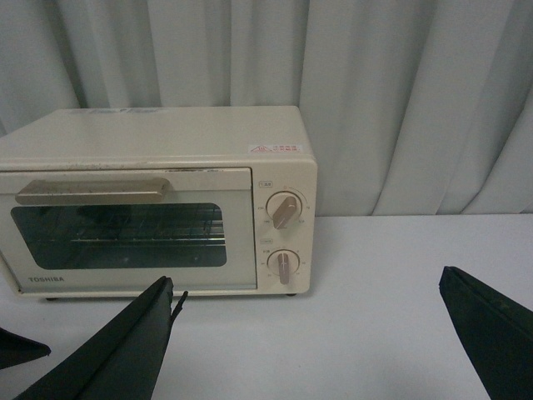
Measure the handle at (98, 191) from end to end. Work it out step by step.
True size ≈ 13.2 cm
Endpoints: (19, 193), (165, 191)
Size in pixels = √((165 − 19)² + (193 − 191)²) = 146 px
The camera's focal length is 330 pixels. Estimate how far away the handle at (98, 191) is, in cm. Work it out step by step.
Distance = focal length × true size / size in pixels = 330 × 13.2 / 146 = 29.8 cm
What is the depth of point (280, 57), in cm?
44.4
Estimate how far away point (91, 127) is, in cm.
40.2
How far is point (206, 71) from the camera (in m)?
0.447
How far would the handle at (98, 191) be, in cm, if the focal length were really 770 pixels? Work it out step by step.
Distance = focal length × true size / size in pixels = 770 × 13.2 / 146 = 69.6 cm
